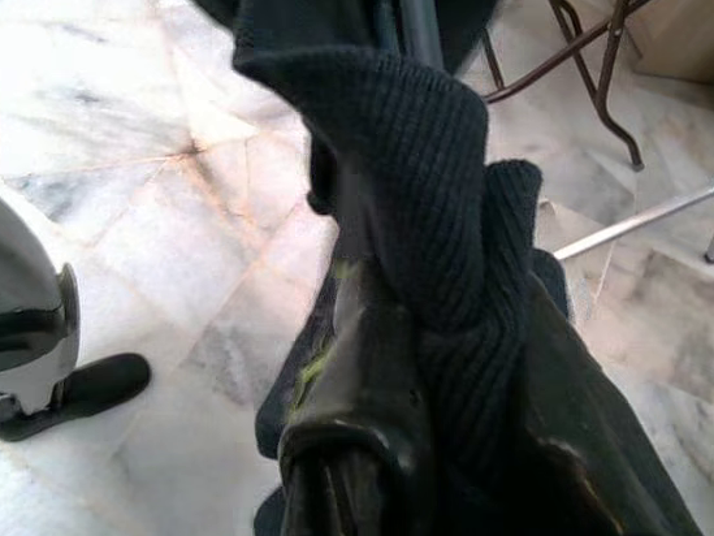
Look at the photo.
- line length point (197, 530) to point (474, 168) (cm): 74
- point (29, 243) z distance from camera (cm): 36
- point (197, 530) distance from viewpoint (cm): 68
